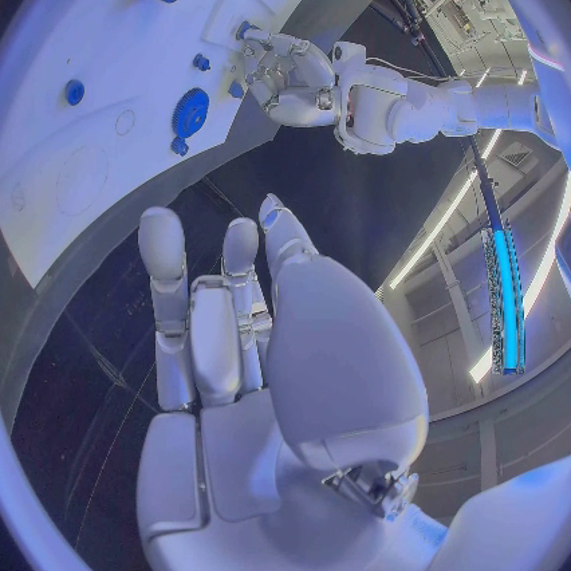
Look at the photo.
### how far apart the spot at (x=300, y=174) and the spot at (x=318, y=146)
Answer in m.
0.16 metres.

### Measure the straight-line distance from the spot at (x=137, y=209) to the spot at (x=363, y=233). Answer in m.
1.16 metres.

### Need the closer of the spot at (x=186, y=113) and the spot at (x=300, y=174) to the camera.
The spot at (x=186, y=113).

### How far are the spot at (x=186, y=113) and the spot at (x=444, y=300) from each other? Answer in m.
3.13 metres.

